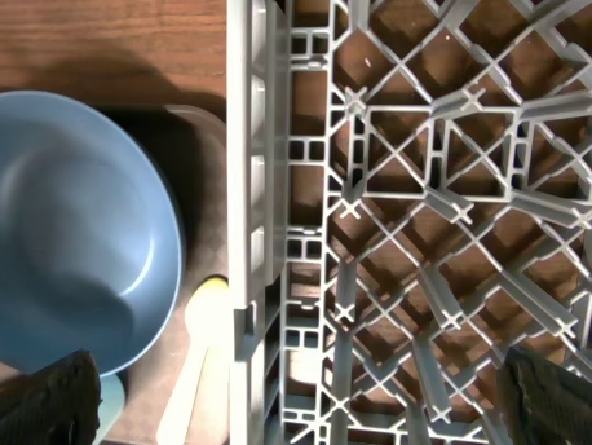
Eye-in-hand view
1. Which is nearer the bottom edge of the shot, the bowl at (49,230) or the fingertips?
the fingertips
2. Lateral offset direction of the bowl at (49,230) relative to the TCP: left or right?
left
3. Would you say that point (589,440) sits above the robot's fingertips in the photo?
no
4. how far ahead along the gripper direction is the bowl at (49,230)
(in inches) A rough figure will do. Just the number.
9
